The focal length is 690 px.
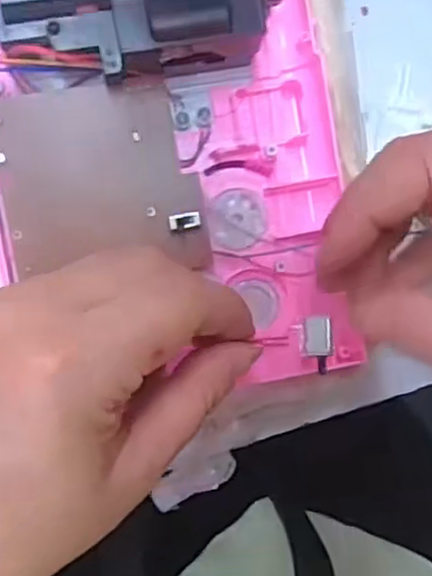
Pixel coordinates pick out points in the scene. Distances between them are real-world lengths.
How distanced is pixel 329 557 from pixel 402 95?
0.23 metres

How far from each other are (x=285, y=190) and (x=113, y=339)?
120 millimetres

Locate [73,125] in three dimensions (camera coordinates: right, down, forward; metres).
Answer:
(-0.054, -0.061, 0.262)

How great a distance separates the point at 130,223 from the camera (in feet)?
0.87

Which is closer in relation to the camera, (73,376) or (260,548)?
(73,376)

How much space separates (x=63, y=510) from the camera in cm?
18.5

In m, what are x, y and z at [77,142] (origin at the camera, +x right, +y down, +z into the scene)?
(-0.052, -0.055, 0.262)

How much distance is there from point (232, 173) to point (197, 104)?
0.03 m

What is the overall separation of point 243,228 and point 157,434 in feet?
0.33

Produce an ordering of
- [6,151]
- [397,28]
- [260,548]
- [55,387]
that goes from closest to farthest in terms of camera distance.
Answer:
[55,387] < [6,151] < [397,28] < [260,548]

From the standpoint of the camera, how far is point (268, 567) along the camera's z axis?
35.1 centimetres

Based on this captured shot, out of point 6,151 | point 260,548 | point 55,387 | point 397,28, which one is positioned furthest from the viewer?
point 260,548

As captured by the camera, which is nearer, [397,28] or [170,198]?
[170,198]

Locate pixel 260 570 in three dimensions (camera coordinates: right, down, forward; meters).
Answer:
(0.023, 0.145, 0.351)

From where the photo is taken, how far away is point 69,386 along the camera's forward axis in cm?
17.3

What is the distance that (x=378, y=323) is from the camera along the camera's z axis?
0.681 feet

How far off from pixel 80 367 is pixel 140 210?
0.336ft

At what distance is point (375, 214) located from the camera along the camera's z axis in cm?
20.2

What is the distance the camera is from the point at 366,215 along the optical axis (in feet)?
0.67

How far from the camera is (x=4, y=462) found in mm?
174

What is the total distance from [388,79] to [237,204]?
0.10m

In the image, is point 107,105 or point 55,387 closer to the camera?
point 55,387

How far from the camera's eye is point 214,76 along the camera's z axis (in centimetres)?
27.1
